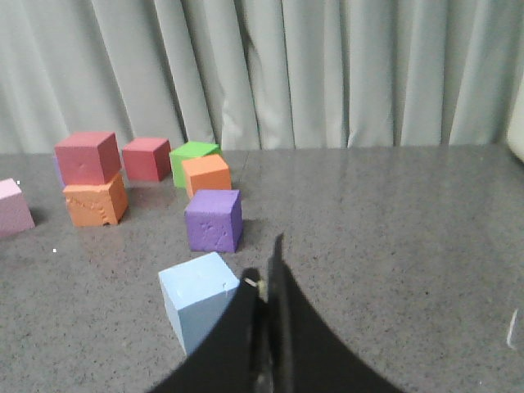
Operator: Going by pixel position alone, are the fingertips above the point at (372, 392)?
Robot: yes
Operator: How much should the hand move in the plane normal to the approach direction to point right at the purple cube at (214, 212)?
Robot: left 6.0 cm, down 12.8 cm
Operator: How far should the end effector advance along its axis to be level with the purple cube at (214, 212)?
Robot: 34.5 cm
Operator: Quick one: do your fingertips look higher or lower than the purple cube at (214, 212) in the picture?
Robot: lower
